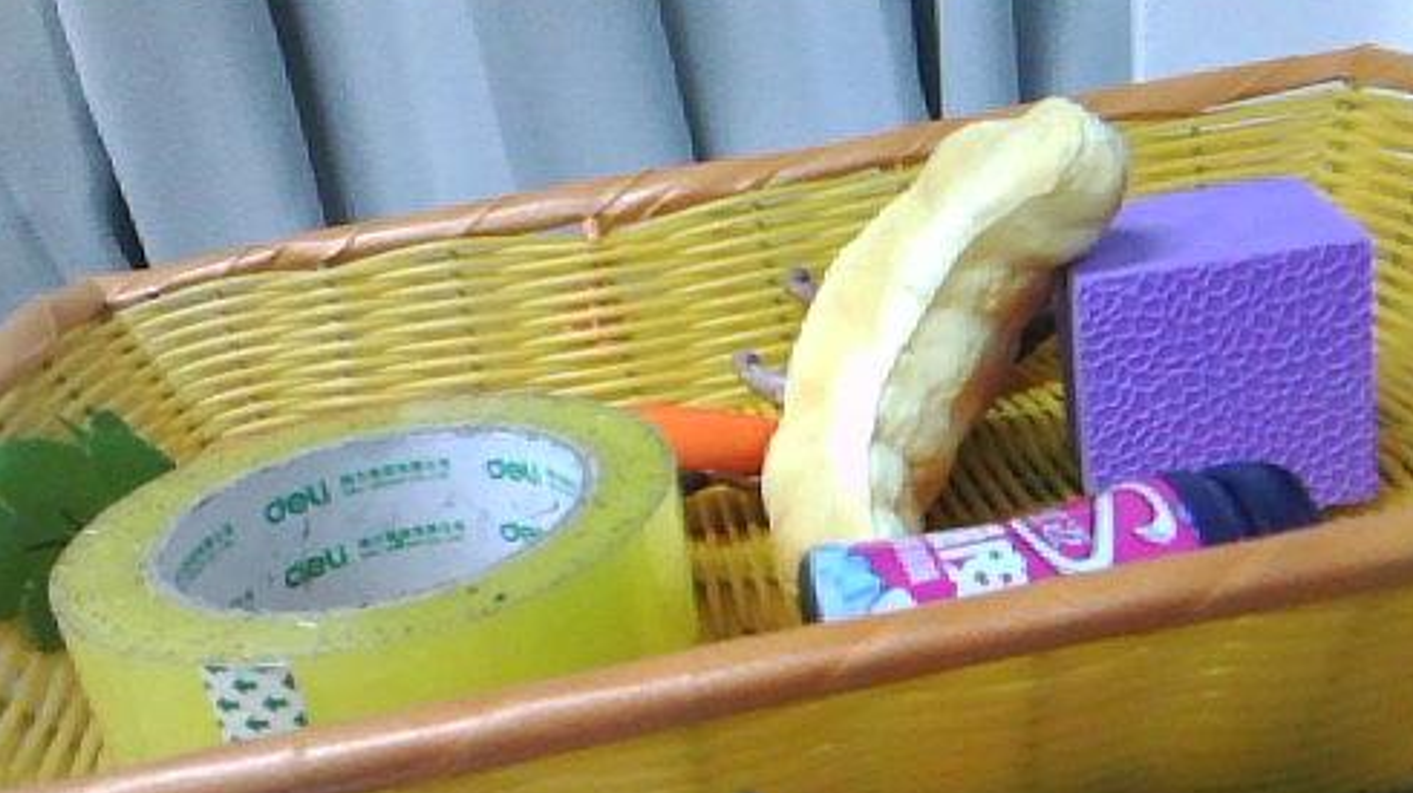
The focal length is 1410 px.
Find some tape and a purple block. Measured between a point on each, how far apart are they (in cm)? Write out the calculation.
Tape: at (359, 563), depth ≈ 29.8 cm
Purple block: at (1218, 330), depth ≈ 29.5 cm
Gap in the image plane ≈ 18.6 cm
Depth gap = 29.8 - 29.5 = 0.3 cm
Distance = √(gap in the image plane² + depth gap²) = √(18.6² + 0.3²) = 18.6 cm
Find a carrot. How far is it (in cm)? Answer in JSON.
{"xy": [716, 439], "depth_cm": 34.3}
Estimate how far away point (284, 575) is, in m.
0.288
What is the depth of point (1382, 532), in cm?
17.4
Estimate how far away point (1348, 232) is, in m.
0.291
